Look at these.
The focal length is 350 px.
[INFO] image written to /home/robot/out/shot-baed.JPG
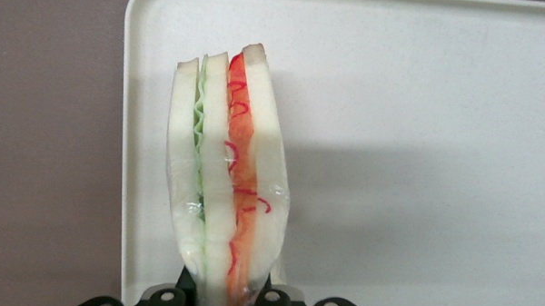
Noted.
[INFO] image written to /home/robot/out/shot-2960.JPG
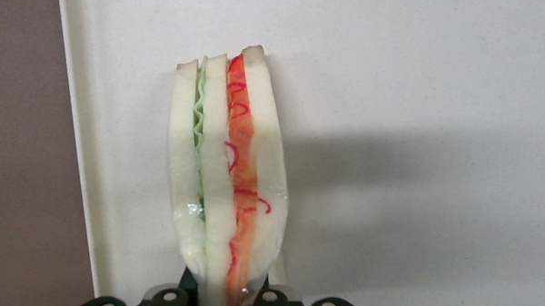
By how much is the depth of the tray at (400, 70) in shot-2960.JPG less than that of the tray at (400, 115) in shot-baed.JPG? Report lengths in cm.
4.3
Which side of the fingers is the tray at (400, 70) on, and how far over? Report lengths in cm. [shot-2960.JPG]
9.3 right
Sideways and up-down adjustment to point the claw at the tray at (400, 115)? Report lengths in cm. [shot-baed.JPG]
11.1 right; 6.6 up
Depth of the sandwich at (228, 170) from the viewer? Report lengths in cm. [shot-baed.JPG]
12.9
